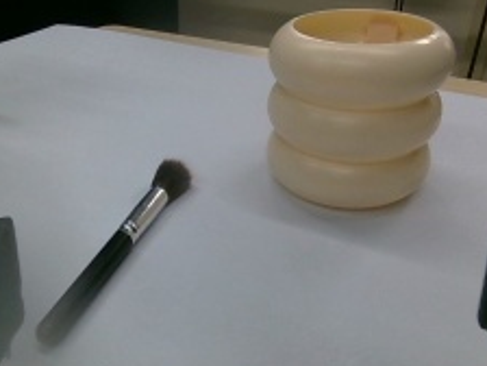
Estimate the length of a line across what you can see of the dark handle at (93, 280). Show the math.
Real size ≈ 7.0 cm
Endpoints: (41, 342), (128, 239)
Size in pixels = √((128 - 41)² + (342 - 239)²) = 135 px
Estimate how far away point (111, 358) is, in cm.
20.7
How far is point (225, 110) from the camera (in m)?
0.421
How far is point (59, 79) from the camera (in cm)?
50.6
